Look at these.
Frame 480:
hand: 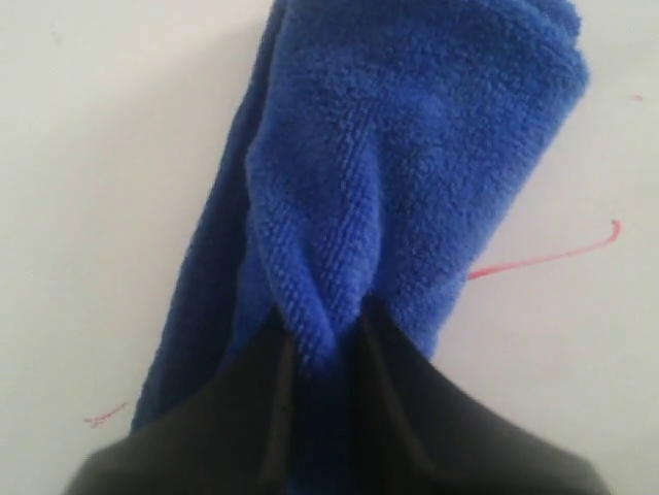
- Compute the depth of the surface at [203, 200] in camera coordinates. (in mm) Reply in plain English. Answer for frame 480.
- The distance from the camera to the surface at [203, 200] is 155 millimeters.
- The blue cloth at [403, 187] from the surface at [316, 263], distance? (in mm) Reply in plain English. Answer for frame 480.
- Measured point to point, the blue cloth at [403, 187] and the surface at [316, 263] are 27 millimeters apart.
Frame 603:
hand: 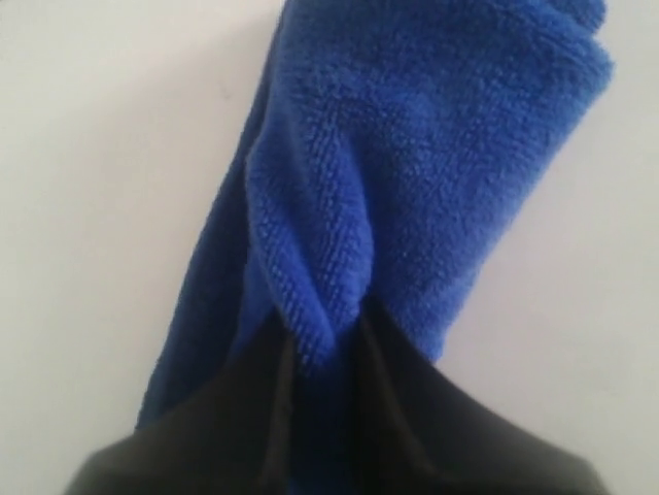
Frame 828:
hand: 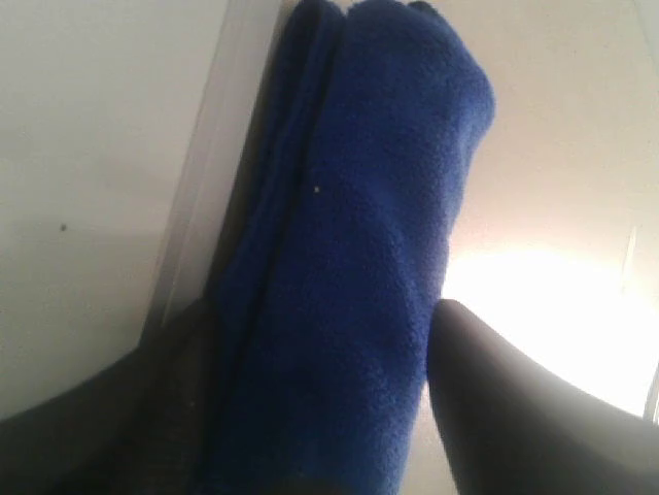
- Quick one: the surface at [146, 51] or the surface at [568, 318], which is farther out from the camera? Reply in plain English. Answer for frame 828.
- Measured from the camera, the farther of the surface at [568, 318] and the surface at [146, 51] is the surface at [568, 318].
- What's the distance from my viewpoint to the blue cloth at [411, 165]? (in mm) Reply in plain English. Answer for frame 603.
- The blue cloth at [411, 165] is at a depth of 115 millimeters.
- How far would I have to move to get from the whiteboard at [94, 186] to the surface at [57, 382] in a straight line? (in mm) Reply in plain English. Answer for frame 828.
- distance from the whiteboard at [94, 186] to the surface at [57, 382] is roughly 43 millimeters
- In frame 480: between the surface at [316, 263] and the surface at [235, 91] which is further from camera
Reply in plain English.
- For the surface at [316, 263] versus the surface at [235, 91], the deeper object is the surface at [235, 91].
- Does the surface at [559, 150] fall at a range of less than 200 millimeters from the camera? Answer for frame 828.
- Nope.
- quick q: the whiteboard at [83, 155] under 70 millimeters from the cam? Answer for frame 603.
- Nope.
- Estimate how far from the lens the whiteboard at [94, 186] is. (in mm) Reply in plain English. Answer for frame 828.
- The camera's distance to the whiteboard at [94, 186] comes out to 113 millimeters.
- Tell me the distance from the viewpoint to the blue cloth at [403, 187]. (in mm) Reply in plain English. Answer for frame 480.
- The blue cloth at [403, 187] sits 115 millimeters from the camera.
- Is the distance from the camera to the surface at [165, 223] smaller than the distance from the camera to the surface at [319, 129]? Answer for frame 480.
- Nope.
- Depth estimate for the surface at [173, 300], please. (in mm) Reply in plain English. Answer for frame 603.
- The surface at [173, 300] lies at roughly 163 millimeters from the camera.
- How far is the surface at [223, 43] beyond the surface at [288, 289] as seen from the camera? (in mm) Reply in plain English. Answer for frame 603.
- The surface at [223, 43] is more remote from the camera than the surface at [288, 289] by 53 millimeters.
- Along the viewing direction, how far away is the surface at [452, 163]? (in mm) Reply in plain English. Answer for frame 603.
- The surface at [452, 163] appears at a camera distance of 116 millimeters.
